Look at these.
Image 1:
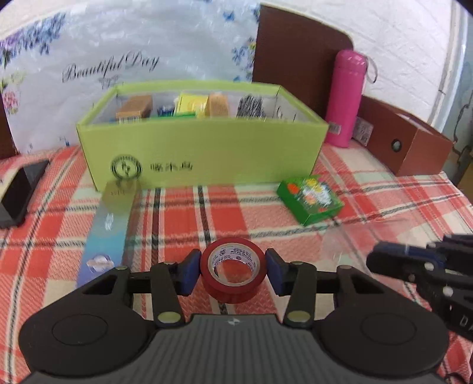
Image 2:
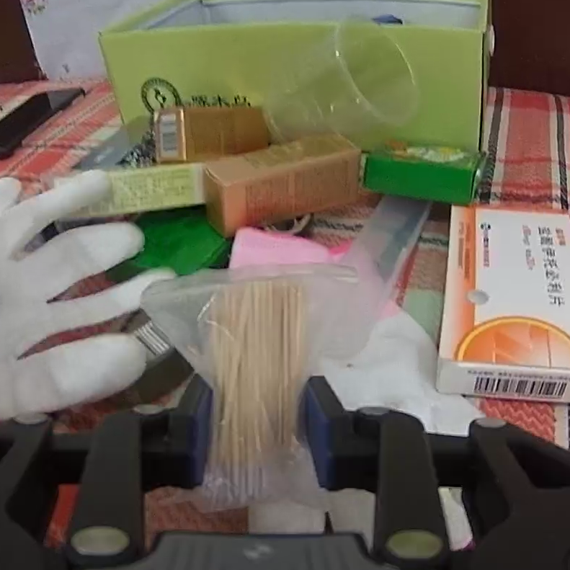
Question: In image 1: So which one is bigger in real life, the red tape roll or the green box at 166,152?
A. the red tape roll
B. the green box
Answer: B.

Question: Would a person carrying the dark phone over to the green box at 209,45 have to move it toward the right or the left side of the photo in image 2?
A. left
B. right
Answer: B.

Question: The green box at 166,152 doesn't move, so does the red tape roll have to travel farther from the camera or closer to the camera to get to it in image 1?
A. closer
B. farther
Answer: B.

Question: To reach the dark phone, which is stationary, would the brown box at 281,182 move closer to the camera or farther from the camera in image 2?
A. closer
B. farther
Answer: B.

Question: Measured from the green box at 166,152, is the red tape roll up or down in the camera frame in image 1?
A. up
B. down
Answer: B.

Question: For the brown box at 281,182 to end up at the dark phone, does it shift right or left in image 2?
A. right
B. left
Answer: B.

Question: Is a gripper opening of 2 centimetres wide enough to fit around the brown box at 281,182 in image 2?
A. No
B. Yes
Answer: A.

